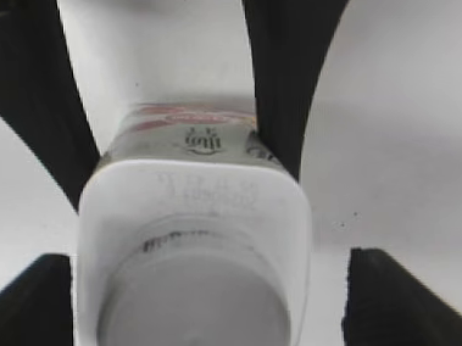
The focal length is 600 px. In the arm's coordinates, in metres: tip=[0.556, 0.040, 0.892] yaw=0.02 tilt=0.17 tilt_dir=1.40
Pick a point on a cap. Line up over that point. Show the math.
Cap: at (191, 341)
Where the gripper would land: (213, 298)
Gap right in the picture: about -0.005 m
Gap up in the picture: about -0.005 m
Picture right, in the arm's axes = (cos(yaw), sin(yaw)) = (cos(0.02), sin(0.02)) = (1.000, 0.020)
Picture up, in the arm's axes = (-sin(yaw), cos(yaw)) = (-0.020, 1.000)
Move = gap right * picture right + gap up * picture up = -0.005 * (1.000, 0.020) + (-0.005) * (-0.020, 1.000) = (-0.005, -0.005) m
Target = tip + move = (0.556, 0.040) + (-0.005, -0.005) = (0.551, 0.035) m
Distance to move = sqrt((-0.005)^2 + (-0.005)^2) = 0.007 m
Already lined up (within 0.02 m)? 0.007 < 0.02, so yes
